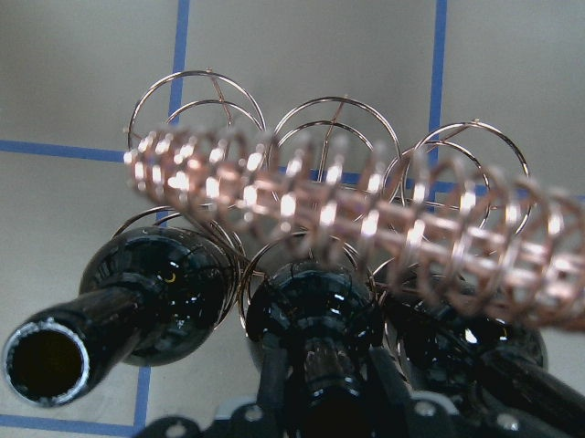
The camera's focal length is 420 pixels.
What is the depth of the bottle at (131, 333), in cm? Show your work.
Real size ≈ 5.6 cm
Endpoints: (81, 281), (161, 364)
Size in pixels = √((161 − 81)² + (364 − 281)²) = 115 px
Distance = focal length × real size / size in pixels = 420 × 5.6 / 115 = 20.5 cm
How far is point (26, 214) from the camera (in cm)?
36.9
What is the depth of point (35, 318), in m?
0.121
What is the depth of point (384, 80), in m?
0.382
